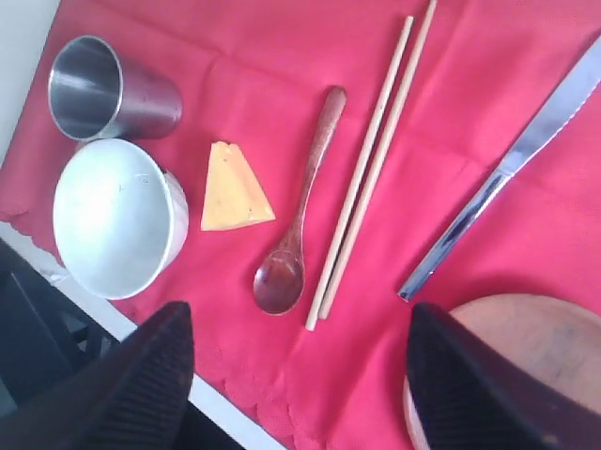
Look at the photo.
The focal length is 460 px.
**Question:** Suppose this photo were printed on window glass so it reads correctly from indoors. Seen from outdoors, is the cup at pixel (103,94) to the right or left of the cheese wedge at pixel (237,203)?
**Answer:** Right

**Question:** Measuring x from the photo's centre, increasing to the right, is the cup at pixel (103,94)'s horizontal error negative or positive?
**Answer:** Negative

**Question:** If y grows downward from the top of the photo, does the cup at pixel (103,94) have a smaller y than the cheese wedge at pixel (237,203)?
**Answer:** Yes

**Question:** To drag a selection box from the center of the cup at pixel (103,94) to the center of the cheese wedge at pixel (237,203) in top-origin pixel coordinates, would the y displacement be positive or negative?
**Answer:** Positive

